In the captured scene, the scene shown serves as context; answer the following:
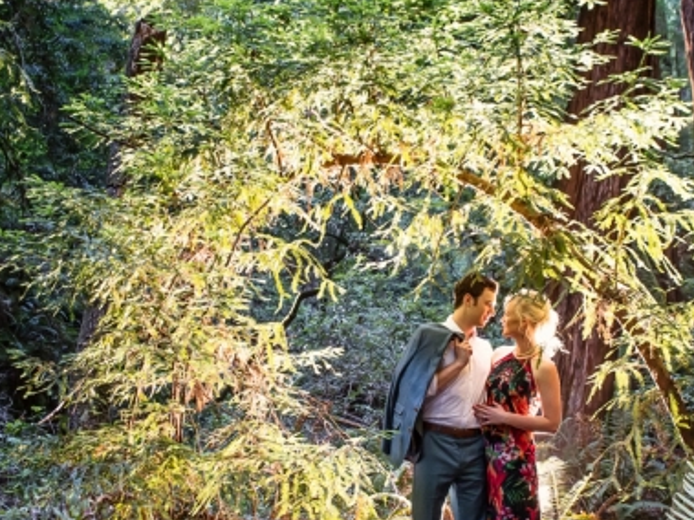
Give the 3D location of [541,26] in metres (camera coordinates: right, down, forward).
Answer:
(0.76, -0.91, 3.80)

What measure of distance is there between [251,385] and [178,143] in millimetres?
1215

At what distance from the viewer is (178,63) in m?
4.46

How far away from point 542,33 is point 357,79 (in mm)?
762

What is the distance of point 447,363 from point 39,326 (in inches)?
315

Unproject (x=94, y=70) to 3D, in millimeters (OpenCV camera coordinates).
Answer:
(-2740, -2065, 10877)

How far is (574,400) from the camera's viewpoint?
6.99 metres

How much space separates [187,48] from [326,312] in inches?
334

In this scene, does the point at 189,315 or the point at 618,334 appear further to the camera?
the point at 618,334

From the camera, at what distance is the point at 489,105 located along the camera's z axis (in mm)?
3962

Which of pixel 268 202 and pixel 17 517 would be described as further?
pixel 17 517

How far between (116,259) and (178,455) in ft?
2.99

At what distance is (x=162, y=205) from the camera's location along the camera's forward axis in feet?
14.6

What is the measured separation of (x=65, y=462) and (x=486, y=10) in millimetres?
2664

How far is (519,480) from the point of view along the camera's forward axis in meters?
4.50

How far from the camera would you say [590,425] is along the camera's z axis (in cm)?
648

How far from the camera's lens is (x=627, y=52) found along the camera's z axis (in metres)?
7.35

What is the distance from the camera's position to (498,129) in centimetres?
397

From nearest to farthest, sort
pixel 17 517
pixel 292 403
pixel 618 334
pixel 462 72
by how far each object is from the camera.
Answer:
1. pixel 462 72
2. pixel 292 403
3. pixel 17 517
4. pixel 618 334

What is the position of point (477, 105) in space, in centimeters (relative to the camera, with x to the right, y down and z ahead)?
(52, -62, 394)

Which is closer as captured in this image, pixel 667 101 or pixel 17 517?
pixel 667 101

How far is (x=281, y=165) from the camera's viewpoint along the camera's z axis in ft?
14.7

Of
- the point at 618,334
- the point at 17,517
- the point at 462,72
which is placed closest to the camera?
the point at 462,72
